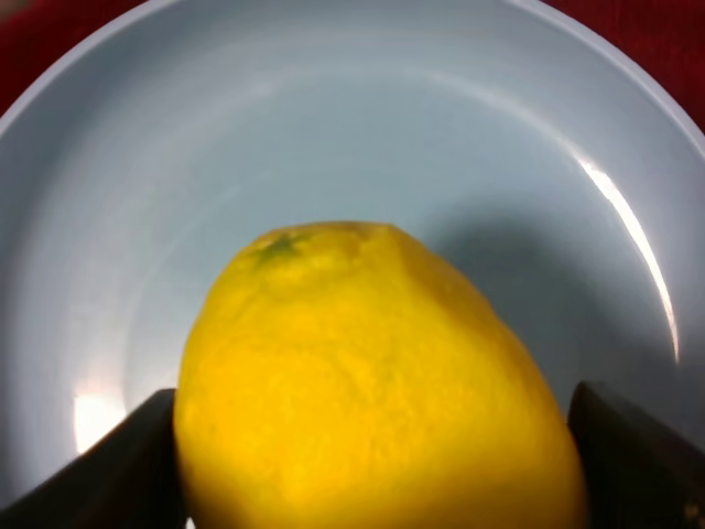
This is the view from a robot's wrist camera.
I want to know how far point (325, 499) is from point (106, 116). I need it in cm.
13.9 cm
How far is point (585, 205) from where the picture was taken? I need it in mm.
175 mm
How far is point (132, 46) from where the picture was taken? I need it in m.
0.173 m
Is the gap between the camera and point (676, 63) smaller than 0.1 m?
no
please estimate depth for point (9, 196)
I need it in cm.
18.0 cm
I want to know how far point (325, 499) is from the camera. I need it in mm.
81 mm
